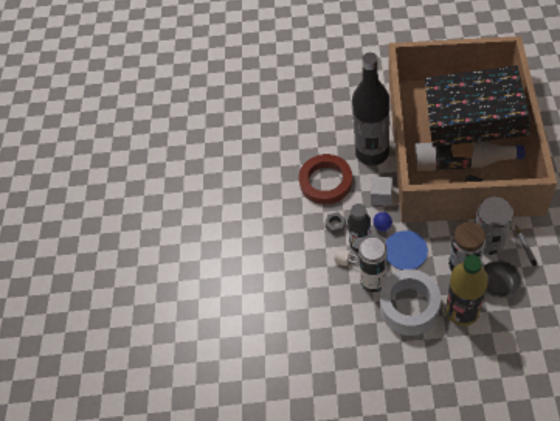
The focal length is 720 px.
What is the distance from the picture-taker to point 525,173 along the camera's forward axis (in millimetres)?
1512

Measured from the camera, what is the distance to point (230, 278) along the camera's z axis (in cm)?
147.3

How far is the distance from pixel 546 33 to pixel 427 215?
62.9cm

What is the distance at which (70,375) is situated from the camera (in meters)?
1.411

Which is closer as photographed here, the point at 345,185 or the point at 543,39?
the point at 345,185

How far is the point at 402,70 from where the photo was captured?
1655mm

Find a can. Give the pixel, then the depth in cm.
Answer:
(495, 222), 132.6 cm

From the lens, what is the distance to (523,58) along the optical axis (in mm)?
1529

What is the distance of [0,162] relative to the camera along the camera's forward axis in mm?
1701

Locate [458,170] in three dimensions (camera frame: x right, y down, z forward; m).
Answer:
(0.387, -0.087, 1.537)

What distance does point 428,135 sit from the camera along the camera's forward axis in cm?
159.4

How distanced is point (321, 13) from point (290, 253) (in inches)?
27.62

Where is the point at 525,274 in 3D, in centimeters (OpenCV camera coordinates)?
(48.3, 12.6, 139.6)

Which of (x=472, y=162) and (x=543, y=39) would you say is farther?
(x=543, y=39)

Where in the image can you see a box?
(477, 106)

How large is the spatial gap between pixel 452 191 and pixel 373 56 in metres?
0.305

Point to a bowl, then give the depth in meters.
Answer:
(503,278), 1.392 meters

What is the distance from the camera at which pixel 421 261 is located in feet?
4.705

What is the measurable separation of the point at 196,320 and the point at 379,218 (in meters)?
0.411
